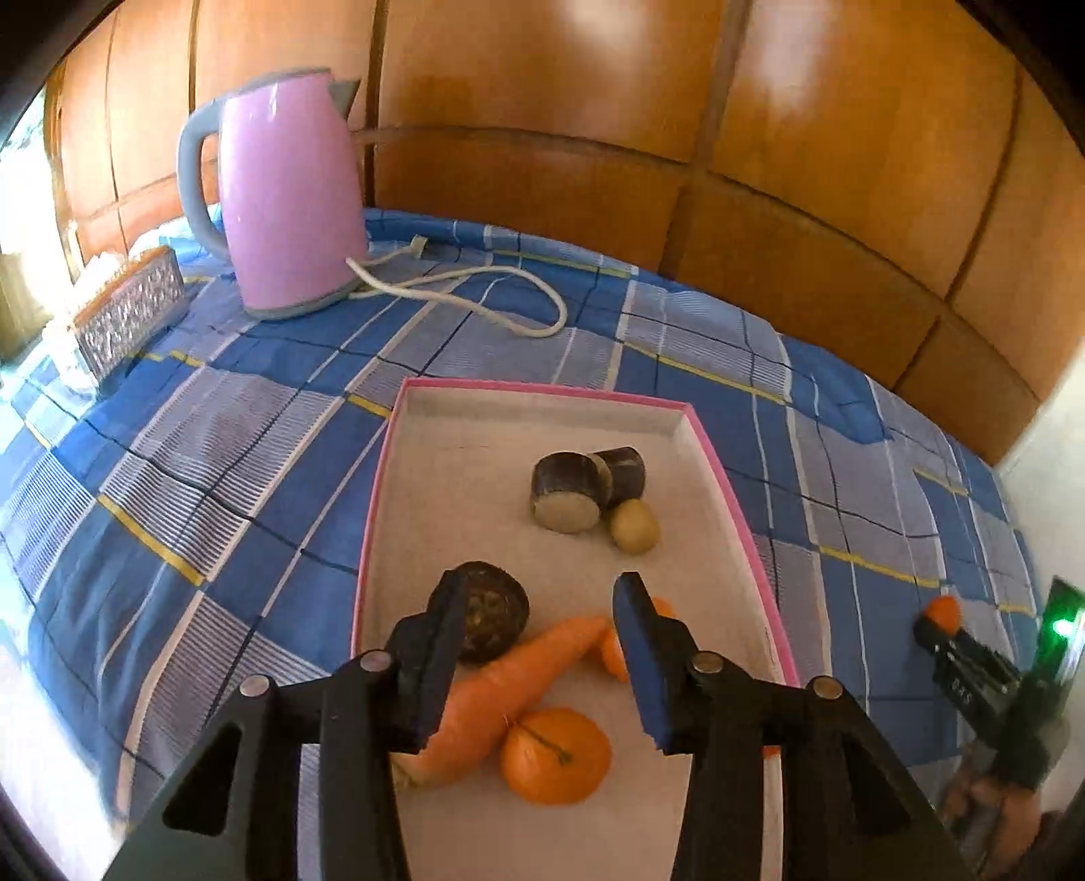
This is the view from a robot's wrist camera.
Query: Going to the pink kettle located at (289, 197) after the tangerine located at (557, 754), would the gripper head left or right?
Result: Left.
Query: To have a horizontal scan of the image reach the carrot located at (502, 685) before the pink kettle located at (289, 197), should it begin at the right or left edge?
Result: Right.
